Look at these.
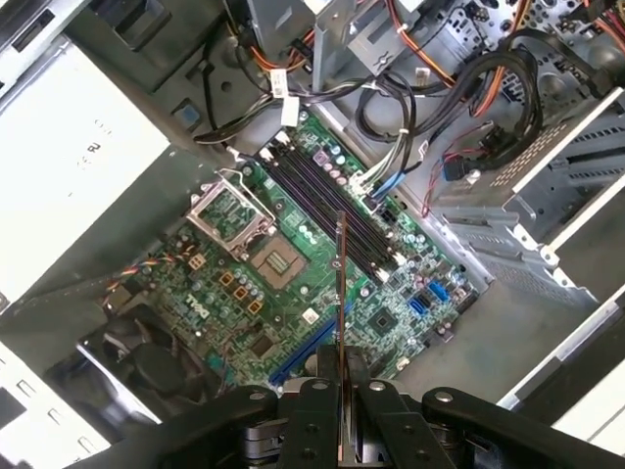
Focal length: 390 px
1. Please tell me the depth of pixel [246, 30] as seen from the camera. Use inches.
roughly 11.4 inches
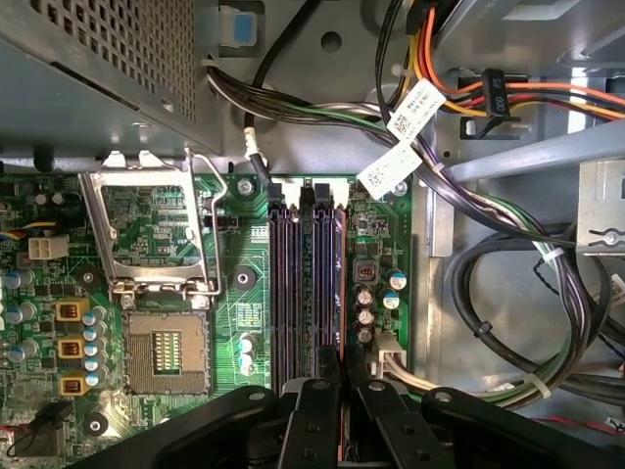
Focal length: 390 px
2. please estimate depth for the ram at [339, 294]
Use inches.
roughly 6.6 inches
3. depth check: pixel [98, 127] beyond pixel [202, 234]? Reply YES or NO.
NO
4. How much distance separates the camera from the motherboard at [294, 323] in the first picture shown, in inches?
roughly 14.4 inches
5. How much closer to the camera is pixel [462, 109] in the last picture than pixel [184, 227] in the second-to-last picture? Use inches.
7.9 inches
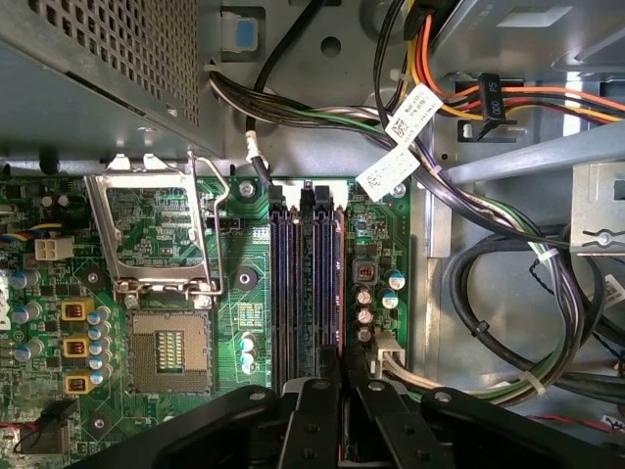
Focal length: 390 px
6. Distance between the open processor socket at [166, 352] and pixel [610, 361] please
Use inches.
roughly 9.1 inches
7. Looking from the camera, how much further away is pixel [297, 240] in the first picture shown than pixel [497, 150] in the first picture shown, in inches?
roughly 2.6 inches
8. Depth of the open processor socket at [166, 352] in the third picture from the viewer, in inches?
roughly 7.6 inches
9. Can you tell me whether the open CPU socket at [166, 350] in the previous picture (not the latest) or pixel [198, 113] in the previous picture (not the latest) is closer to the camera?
pixel [198, 113] in the previous picture (not the latest)
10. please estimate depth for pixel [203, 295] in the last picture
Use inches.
roughly 7.4 inches
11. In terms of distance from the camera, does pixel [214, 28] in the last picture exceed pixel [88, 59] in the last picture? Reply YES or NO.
YES
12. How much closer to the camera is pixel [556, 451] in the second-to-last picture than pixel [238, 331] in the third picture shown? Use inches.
4.5 inches
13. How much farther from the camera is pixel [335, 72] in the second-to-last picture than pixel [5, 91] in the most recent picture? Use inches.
4.2 inches
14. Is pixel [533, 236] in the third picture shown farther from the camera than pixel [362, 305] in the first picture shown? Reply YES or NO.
NO
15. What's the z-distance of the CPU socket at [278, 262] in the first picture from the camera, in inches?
roughly 14.2 inches
